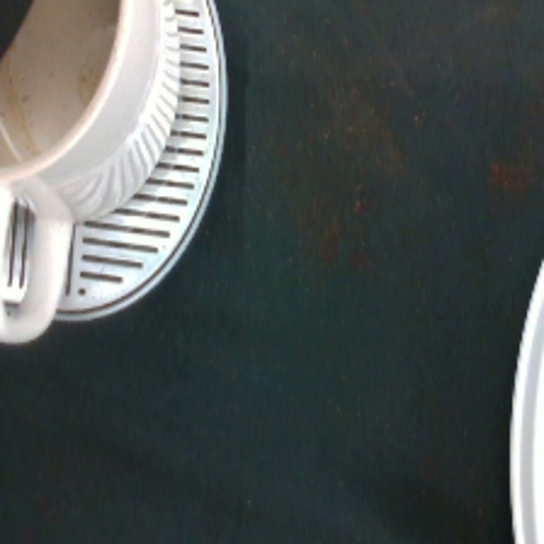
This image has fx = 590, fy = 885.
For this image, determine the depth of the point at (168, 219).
29.7cm.

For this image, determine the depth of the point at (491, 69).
32.7cm.

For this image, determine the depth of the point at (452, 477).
32.0cm.

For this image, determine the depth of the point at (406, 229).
32.4cm.

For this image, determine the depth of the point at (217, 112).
30.0cm.

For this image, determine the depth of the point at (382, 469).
31.9cm.

